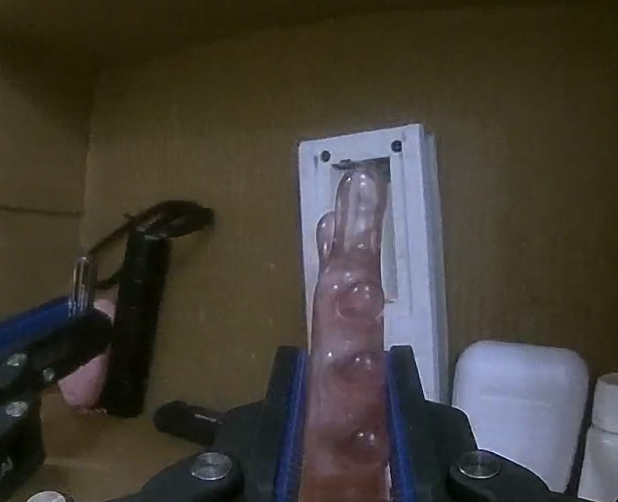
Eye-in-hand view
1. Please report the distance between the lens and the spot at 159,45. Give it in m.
0.229 m
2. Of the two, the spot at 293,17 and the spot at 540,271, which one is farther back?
the spot at 293,17
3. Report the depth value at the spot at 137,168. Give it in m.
0.250 m
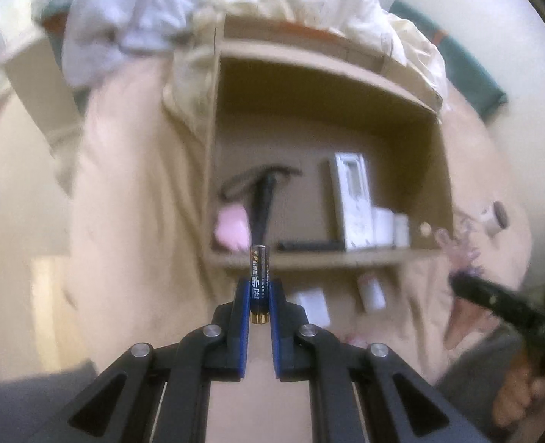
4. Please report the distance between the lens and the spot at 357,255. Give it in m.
0.223 m
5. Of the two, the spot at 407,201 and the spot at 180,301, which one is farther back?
the spot at 407,201
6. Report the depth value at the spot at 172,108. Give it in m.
0.287 m
